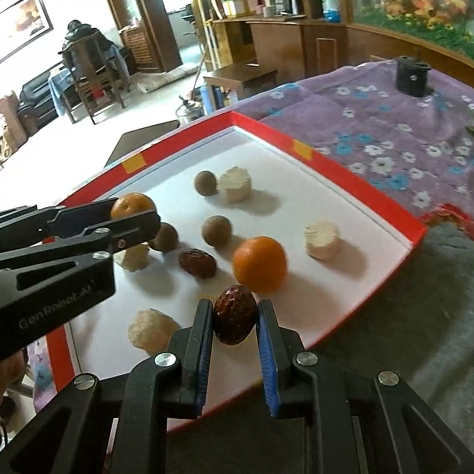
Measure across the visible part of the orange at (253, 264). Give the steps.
True size ~ 3.3 cm
Edge pixels: (232, 266), (287, 263)
Apparent size = sqrt((287 - 232)**2 + (266 - 263)**2) = 55 px
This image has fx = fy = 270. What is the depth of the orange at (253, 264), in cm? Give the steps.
Depth = focal length * true size / apparent size = 270 * 3.3 / 55 = 16.2 cm
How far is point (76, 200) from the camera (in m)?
0.272
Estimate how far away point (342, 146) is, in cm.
27.0
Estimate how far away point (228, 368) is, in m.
0.149
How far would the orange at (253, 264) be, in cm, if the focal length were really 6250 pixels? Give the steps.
Depth = focal length * true size / apparent size = 6250 * 3.3 / 55 = 375.0 cm
